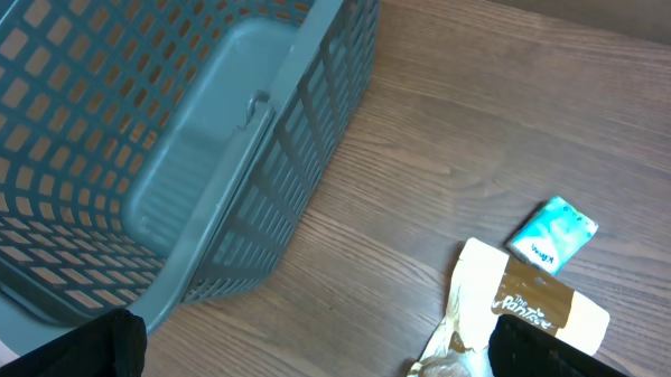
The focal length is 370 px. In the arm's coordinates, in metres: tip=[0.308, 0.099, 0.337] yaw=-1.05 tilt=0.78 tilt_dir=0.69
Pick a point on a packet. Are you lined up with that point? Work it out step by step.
Packet: at (555, 234)
Going straight down, the gripper lands at: (360, 321)
Offset right in the picture ≈ 0.207 m
Offset up in the picture ≈ 0.087 m
Picture right, in the arm's axes = (cos(yaw), sin(yaw)) = (cos(-1.05), sin(-1.05)) = (0.498, -0.867)
Picture up, in the arm's axes = (-sin(yaw), cos(yaw)) = (0.867, 0.498)
Move = offset right × picture right + offset up × picture up = 0.207 × (0.498, -0.867) + 0.087 × (0.867, 0.498) = (0.179, -0.136) m
New position = tip + move = (0.308, 0.099) + (0.179, -0.136) = (0.487, -0.037) m
Length of the move = √(0.179² + (-0.136)²) = 0.225 m
Lined up (within 0.02 m)? 0.225 ≥ 0.02, so no
